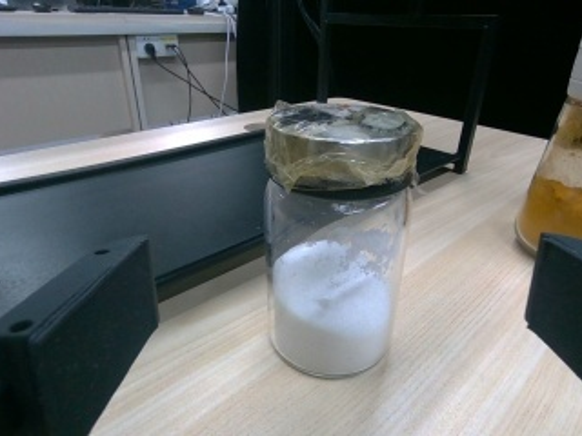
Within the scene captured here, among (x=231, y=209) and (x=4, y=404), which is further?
(x=231, y=209)

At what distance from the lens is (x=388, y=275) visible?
0.549 ft

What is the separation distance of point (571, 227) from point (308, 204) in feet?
0.644

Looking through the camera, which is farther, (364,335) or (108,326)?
(364,335)

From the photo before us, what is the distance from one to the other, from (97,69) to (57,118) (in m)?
0.234

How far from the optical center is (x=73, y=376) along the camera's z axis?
0.211 ft

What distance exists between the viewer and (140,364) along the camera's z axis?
0.191 meters

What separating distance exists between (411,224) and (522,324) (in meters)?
0.120

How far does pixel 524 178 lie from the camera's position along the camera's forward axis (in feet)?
1.338

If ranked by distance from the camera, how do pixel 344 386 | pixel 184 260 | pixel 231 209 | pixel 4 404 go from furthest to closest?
1. pixel 231 209
2. pixel 184 260
3. pixel 344 386
4. pixel 4 404

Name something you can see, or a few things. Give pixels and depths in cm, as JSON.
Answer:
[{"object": "white-powder jar", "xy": [337, 273], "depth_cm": 15.8}]

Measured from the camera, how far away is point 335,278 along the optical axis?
15.8 cm

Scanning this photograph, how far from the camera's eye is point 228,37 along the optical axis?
177.7cm

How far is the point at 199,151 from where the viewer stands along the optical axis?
41.6 centimetres

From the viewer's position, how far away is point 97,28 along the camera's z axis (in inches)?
56.25

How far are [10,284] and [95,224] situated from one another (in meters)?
0.071

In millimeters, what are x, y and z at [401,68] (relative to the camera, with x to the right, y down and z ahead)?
(356, -484, 1256)

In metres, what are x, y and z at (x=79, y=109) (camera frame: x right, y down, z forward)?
(-0.792, -0.406, 1.510)
